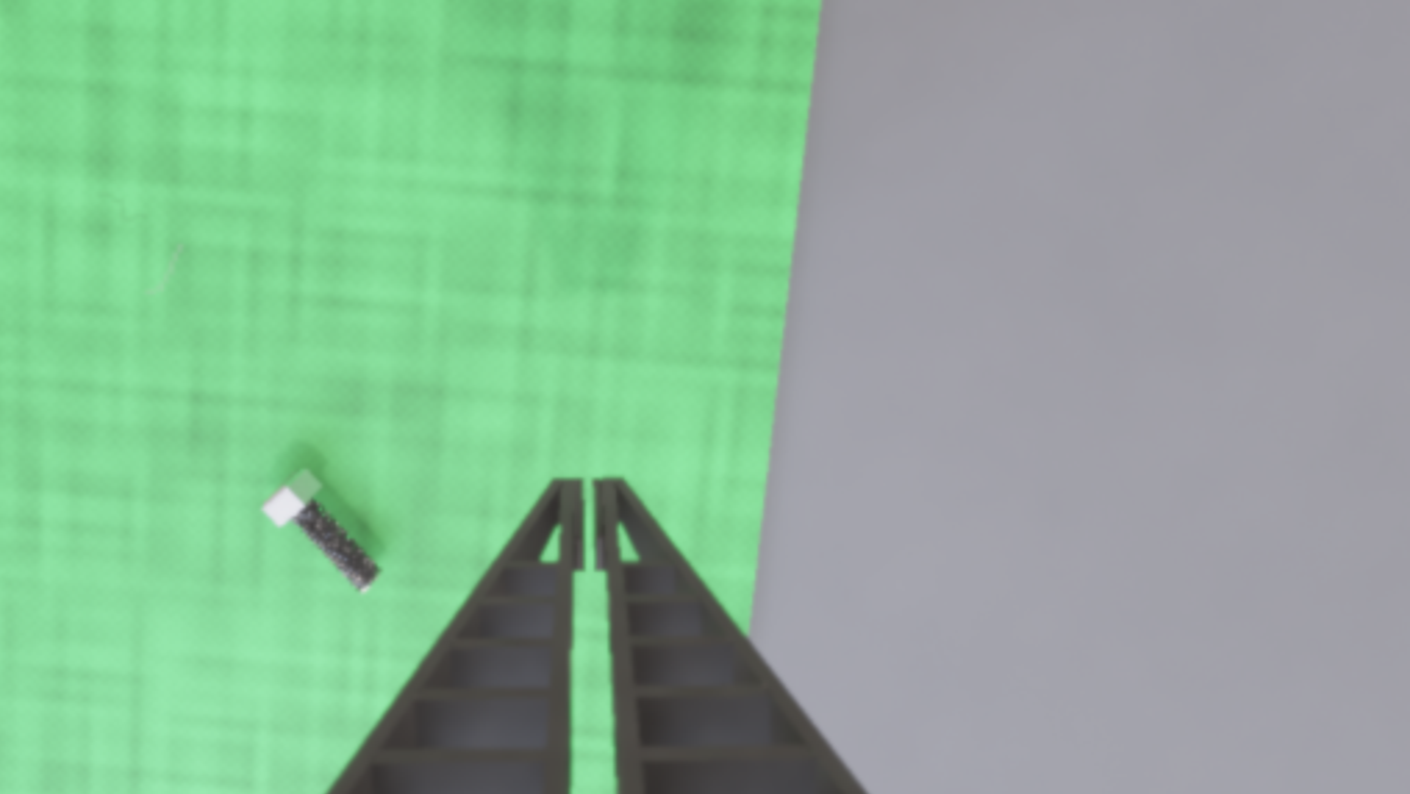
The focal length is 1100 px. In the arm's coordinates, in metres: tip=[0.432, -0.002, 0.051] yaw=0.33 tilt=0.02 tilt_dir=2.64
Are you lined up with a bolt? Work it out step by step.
Bolt: at (320, 528)
Where the gripper would land: (590, 413)
Error right in the picture ≈ -0.046 m
Error up in the picture ≈ -0.017 m
Picture right, in the arm's axes = (cos(yaw), sin(yaw)) = (cos(0.33), sin(0.33)) = (0.946, 0.324)
Picture up, in the arm's axes = (-sin(yaw), cos(yaw)) = (-0.324, 0.946)
Move = error right · picture right + error up · picture up = -0.046 · (0.946, 0.324) + (-0.017) · (-0.324, 0.946) = (-0.038, -0.031) m
New position = tip + move = (0.432, -0.002) + (-0.038, -0.031) = (0.394, -0.033) m
Distance to move = √((-0.038)² + (-0.031)²) = 0.049 m
Lined up (within 0.02 m)? 0.049 ≥ 0.02, so no
